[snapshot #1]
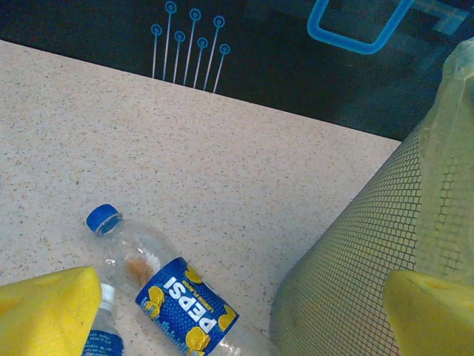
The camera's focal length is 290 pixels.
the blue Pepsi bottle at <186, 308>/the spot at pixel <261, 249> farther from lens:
spot at pixel <261, 249>
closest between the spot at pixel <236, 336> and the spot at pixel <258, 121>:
spot at pixel <236, 336>
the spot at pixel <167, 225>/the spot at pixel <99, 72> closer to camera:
spot at pixel <167, 225>
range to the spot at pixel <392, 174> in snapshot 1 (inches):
6.5
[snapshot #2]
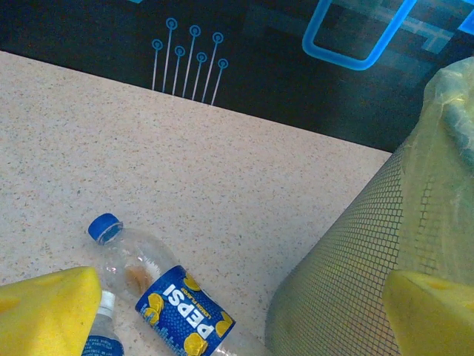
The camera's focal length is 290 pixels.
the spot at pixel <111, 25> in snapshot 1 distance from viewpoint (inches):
17.4
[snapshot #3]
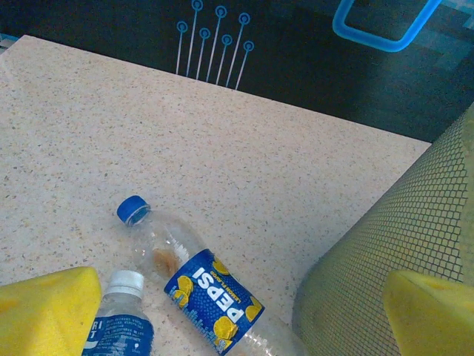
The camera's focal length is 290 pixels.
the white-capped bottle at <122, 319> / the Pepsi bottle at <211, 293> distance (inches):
2.8
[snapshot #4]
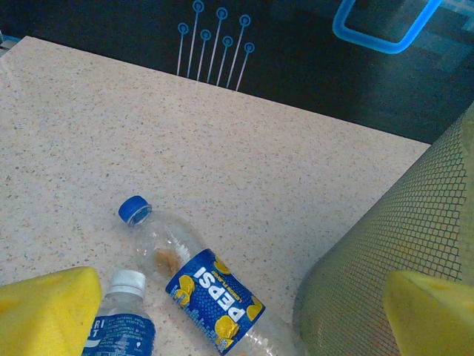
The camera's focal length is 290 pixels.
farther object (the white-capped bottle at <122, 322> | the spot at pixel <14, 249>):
spot at pixel <14, 249>
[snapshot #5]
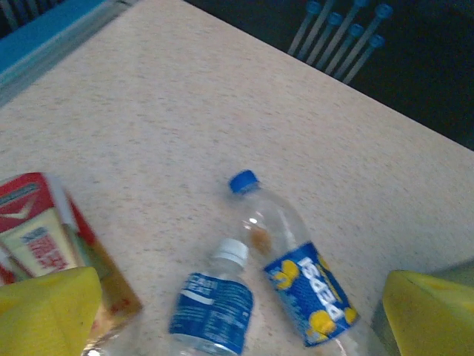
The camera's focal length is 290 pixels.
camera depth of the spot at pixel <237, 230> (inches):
12.1
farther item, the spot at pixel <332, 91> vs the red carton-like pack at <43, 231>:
spot at pixel <332, 91>
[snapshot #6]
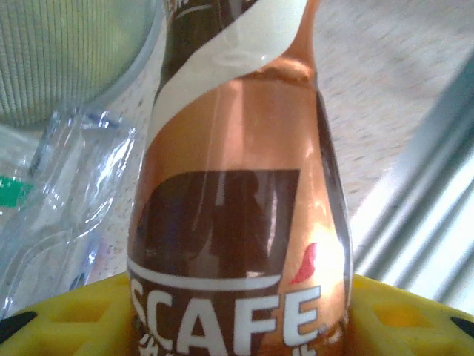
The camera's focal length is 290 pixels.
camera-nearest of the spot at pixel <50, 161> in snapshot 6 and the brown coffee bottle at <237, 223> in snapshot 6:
brown coffee bottle at <237, 223> in snapshot 6
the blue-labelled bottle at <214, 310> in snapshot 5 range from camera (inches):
8.4
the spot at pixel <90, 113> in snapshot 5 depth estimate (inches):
13.2
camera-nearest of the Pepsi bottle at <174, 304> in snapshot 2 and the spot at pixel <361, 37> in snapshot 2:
Pepsi bottle at <174, 304> in snapshot 2
